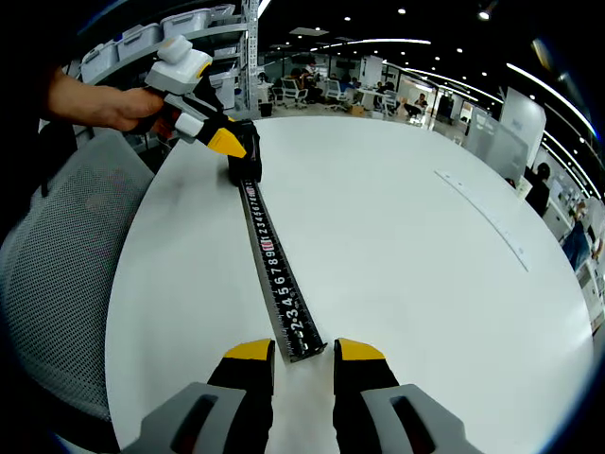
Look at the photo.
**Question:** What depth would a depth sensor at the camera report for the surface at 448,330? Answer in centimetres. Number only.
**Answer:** 13.4

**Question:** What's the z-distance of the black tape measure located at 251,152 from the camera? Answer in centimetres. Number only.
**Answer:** 24.5

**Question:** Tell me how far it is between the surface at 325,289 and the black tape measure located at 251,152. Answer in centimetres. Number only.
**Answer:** 20.0

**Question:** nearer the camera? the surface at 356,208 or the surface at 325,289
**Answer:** surface at 325,289

